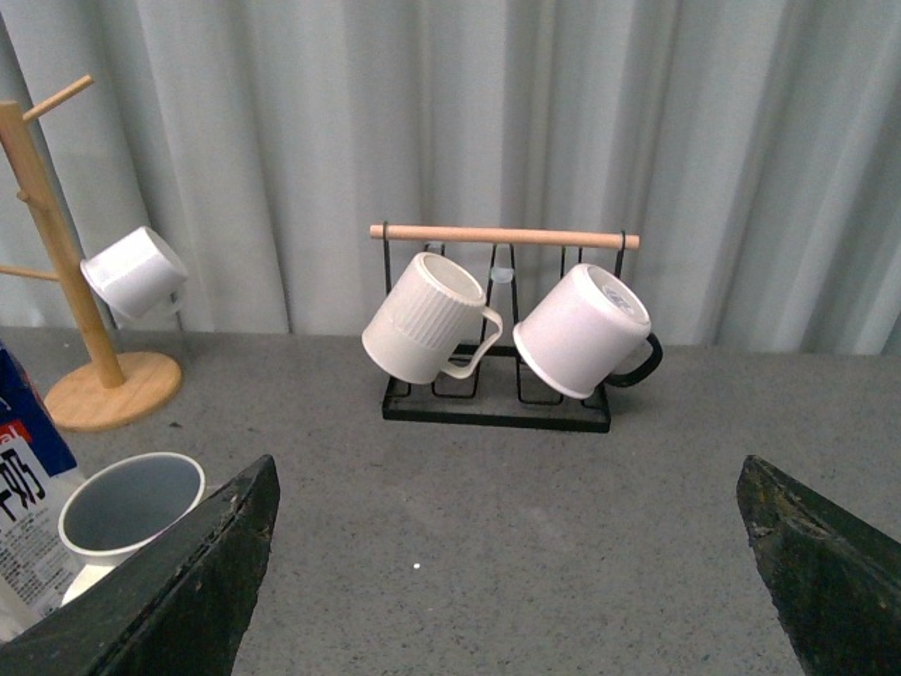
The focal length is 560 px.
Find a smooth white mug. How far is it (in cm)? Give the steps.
Pixel: (138, 271)
Edge pixels: (114, 243), (156, 301)
Size in pixels = sqrt((156 - 114)^2 + (301 - 243)^2) = 72 px
True size ≈ 6.5 cm
Distance = focal length * true size / size in pixels = 560 * 6.5 / 72 = 50.6 cm
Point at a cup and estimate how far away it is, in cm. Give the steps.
Pixel: (437, 302)
Edge pixels: (399, 379), (471, 276)
Size in pixels = sqrt((471 - 399)^2 + (379 - 276)^2) = 126 px
True size ≈ 11.4 cm
Distance = focal length * true size / size in pixels = 560 * 11.4 / 126 = 50.7 cm
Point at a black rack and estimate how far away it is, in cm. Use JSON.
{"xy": [480, 400], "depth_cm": 57.9}
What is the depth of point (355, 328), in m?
0.699
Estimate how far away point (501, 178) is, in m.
0.596
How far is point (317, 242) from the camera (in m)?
0.649
